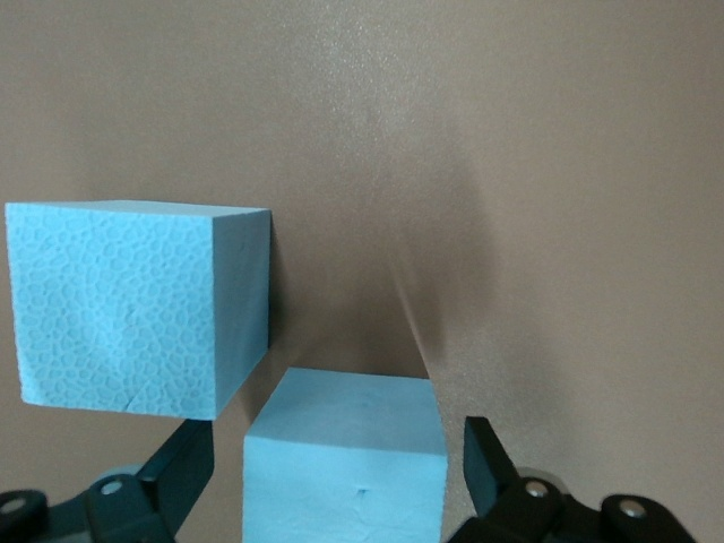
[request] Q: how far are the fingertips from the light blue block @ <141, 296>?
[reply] 9 centimeters
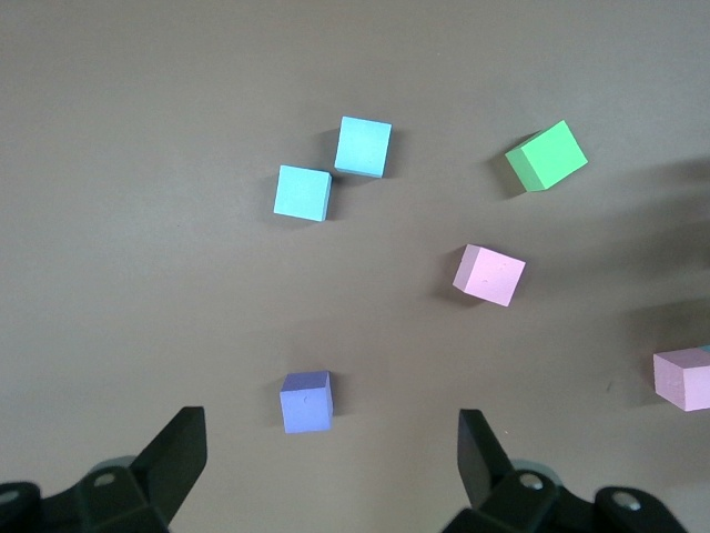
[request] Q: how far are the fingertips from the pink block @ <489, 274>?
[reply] 41 centimeters
